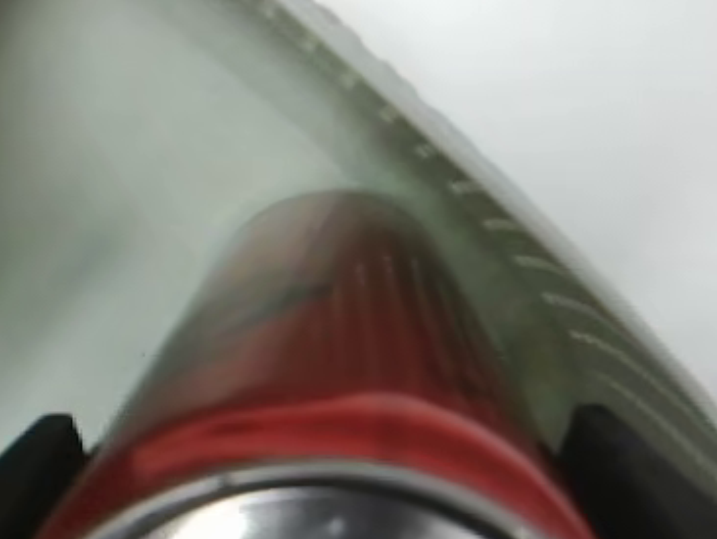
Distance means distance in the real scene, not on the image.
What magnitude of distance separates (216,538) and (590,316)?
0.643 ft

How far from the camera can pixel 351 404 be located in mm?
78

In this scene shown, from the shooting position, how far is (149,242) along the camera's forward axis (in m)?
0.23

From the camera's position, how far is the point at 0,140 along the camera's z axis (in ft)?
0.75

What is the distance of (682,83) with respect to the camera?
0.24m

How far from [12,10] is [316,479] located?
0.19 meters

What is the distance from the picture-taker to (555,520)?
3.07 inches

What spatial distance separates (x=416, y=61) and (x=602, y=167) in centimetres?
5.4

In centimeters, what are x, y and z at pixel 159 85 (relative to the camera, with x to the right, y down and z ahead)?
(-4.6, -4.3, 22.5)

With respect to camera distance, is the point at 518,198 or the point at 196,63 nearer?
the point at 196,63

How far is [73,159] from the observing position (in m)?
0.23

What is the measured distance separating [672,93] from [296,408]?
19.1 centimetres

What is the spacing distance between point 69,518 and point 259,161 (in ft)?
0.53

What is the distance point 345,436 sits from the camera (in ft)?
0.24

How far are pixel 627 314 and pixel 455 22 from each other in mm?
87

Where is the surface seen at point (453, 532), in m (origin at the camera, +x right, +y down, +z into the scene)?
(0.007, 0.019, 0.071)

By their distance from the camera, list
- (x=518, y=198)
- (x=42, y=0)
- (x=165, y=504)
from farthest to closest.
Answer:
(x=518, y=198) > (x=42, y=0) > (x=165, y=504)

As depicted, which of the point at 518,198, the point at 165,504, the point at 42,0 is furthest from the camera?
the point at 518,198

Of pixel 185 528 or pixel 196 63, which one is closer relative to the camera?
pixel 185 528

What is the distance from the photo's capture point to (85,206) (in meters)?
0.23

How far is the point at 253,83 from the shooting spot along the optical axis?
224 mm

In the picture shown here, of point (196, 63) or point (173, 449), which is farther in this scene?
point (196, 63)

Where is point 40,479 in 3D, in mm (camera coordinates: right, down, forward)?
(-33, 22, 98)
